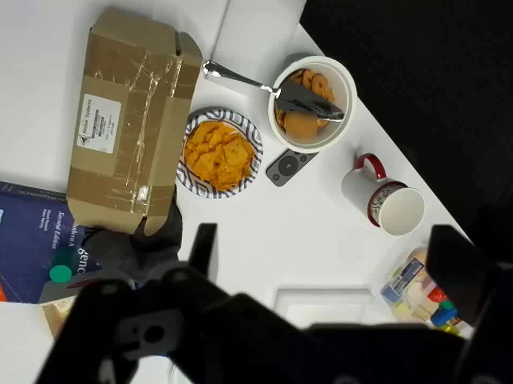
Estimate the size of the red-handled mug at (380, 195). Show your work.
Real span ≈ 15.0 cm
Edge pixels: (351, 170), (417, 226)
Span in the image = √((417 − 351)² + (226 − 170)²) = 87 px
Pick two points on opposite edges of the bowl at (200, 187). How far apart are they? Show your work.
Real span ≈ 15.1 cm
Edge pixels: (211, 197), (231, 110)
Span in the image = √((231 − 211)² + (197 − 110)²) = 89 px
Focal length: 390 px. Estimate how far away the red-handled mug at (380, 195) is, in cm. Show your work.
Depth = focal length × real span / span in the image = 390 × 15.0 / 87 = 67.2 cm
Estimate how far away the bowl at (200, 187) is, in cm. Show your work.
Depth = focal length × real span / span in the image = 390 × 15.1 / 89 = 66.2 cm
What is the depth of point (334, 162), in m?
0.731
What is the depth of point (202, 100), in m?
0.630
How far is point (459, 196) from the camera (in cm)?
181.3
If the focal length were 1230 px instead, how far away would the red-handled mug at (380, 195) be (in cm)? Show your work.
Depth = focal length × real span / span in the image = 1230 × 15.0 / 87 = 212.1 cm
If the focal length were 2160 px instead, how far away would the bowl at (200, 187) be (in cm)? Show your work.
Depth = focal length × real span / span in the image = 2160 × 15.1 / 89 = 366.5 cm
